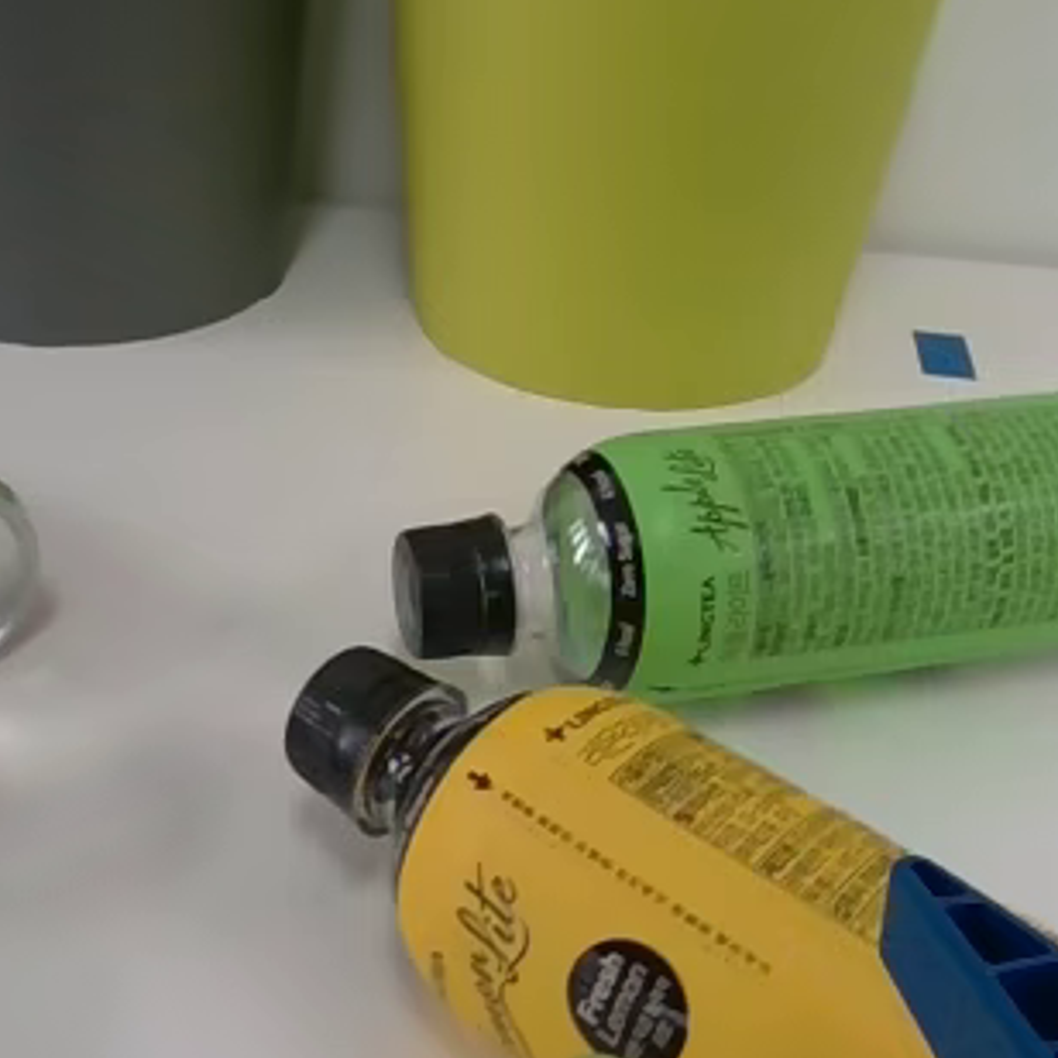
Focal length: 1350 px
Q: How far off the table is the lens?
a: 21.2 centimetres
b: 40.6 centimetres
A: a
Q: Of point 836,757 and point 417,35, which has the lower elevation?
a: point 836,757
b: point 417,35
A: a
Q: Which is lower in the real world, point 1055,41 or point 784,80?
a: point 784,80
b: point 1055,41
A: b
